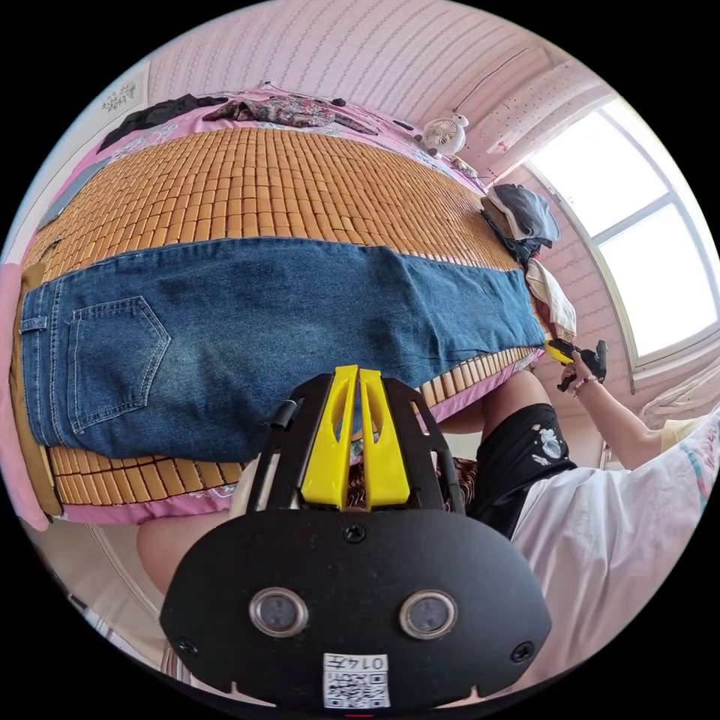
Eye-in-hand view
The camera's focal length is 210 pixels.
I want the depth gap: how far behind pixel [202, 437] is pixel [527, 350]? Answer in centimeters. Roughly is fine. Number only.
31
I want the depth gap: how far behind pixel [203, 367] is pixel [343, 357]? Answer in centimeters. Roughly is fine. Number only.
6
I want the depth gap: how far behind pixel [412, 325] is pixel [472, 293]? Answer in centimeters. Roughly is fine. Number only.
11
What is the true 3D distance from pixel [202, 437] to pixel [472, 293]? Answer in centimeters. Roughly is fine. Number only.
49
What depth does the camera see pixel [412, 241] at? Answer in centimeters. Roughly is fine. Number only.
37
